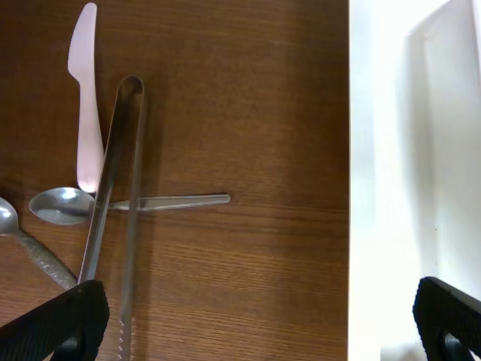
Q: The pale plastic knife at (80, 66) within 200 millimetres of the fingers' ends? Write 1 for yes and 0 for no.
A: 0
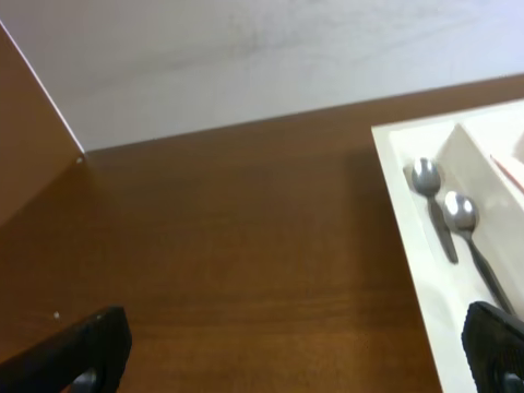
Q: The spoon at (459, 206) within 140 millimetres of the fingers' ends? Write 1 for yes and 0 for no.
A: 0
